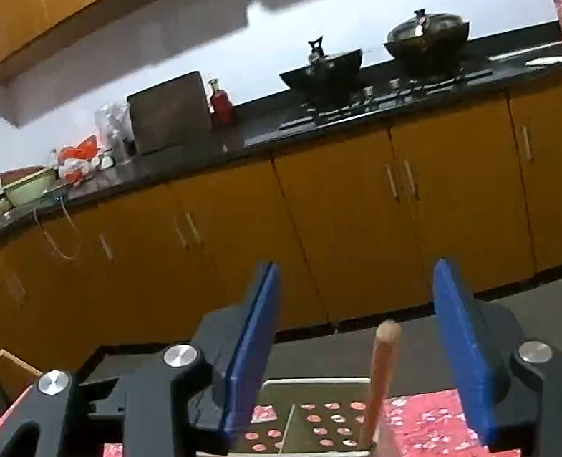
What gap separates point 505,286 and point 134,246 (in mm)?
1356

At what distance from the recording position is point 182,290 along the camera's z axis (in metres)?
1.653

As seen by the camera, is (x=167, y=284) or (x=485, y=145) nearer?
(x=485, y=145)

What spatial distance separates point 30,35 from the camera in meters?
1.639

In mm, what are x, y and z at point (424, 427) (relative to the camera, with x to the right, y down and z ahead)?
(120, 185, 359)

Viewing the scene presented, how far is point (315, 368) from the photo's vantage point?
146.8cm

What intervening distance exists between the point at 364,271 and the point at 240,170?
1.708ft

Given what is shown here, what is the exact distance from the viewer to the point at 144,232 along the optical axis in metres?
1.590

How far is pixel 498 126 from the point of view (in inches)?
45.72

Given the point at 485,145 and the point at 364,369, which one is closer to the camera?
the point at 485,145

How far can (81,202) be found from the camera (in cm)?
162.2

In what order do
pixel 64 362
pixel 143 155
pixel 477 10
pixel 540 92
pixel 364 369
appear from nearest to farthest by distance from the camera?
pixel 540 92 < pixel 364 369 < pixel 477 10 < pixel 64 362 < pixel 143 155

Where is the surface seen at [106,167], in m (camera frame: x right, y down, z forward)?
(-0.875, -0.268, 2.066)

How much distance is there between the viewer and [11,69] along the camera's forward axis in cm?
193.6

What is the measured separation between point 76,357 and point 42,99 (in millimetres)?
1384

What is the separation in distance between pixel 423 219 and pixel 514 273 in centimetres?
38.6

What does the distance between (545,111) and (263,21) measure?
1.197m

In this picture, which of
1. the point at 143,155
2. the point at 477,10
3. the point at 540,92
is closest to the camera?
the point at 540,92

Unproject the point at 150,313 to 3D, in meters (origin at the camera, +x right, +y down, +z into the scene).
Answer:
(-0.538, 0.355, 1.744)

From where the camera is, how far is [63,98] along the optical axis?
2.127 metres

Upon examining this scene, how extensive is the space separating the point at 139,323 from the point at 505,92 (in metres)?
1.624

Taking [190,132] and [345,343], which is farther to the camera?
[190,132]

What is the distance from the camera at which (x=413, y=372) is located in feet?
4.147
